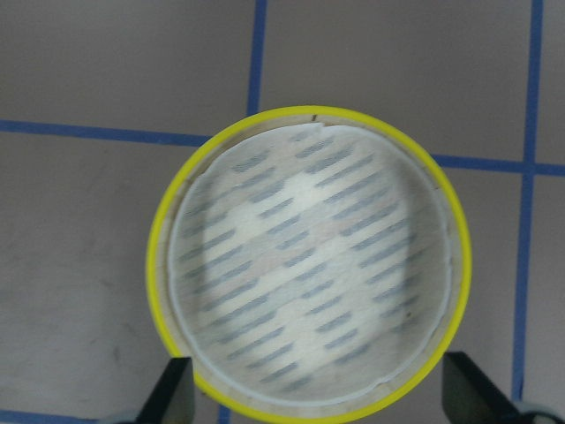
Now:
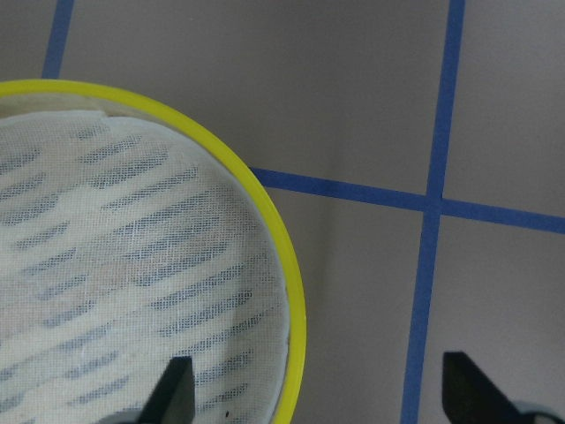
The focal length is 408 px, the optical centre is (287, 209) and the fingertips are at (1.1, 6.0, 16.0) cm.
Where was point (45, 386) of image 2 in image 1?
[290, 304]
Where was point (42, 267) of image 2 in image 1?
[280, 228]
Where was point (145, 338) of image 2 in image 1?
[351, 269]
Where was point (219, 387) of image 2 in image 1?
[401, 297]
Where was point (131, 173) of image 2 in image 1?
[331, 161]
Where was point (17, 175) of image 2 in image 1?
[258, 169]
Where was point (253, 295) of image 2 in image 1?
[419, 236]
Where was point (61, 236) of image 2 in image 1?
[290, 207]
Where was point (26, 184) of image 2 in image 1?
[264, 174]
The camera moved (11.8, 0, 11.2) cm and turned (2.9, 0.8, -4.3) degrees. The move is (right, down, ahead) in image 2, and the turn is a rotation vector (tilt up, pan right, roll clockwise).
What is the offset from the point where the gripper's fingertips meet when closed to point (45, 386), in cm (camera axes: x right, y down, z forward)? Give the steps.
In image 1: (290, 304)
Lens distortion: small
Without the rotation = (290, 304) rotated by (-2.9, -0.8, 4.3) degrees = (276, 326)
Disparity in x = 276 − 45 = 231 px
Pixels from centre = 276 − 287 = -11 px
Depth = (focal length × move right − pixels from centre × move ahead) / disparity = (408 × 11.8 − (-11) × 11.2) / 231 = (4814.4 − (-123.2)) / 231 = 4937.6 / 231 = 21.4 cm
Right of the camera = (x − centre x) × depth / focal length = (45 − 287) × 21.4 / 408 = -12.7 cm
Down from the camera = (y − centre y) × depth / focal length = (386 − 209) × 21.4 / 408 = 9.3 cm
From the fingertips = (right, down, depth) − fingertips = (-12.7, 9.3, 21.4) − (1.1, 6.0, 16.0) = (-13.8, 3.3, 5.4) cm
If I closed now, would that point be between the fingertips? no
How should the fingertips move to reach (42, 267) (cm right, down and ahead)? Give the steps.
In image 1: (280, 228)
Lens distortion: small
Without the rotation = (280, 228) rotated by (-2.9, -0.8, 4.3) degrees = (272, 248)
Disparity in x = 272 − 42 = 230 px
Pixels from centre = 272 − 287 = -15 px
Depth = (focal length × move right − pixels from centre × move ahead) / disparity = (408 × 11.8 − (-15) × 11.2) / 230 = (4814.4 − (-168)) / 230 = 4982.4 / 230 = 21.7 cm
Right of the camera = (x − centre x) × depth / focal length = (42 − 287) × 21.7 / 408 = -13.0 cm
Down from the camera = (y − centre y) × depth / focal length = (267 − 209) × 21.7 / 408 = 3.1 cm
From the fingertips = (right, down, depth) − fingertips = (-13.0, 3.1, 21.7) − (1.1, 6.0, 16.0) = (-14.1, -2.9, 5.7) cm
If I closed now, would that point be between the fingertips? no
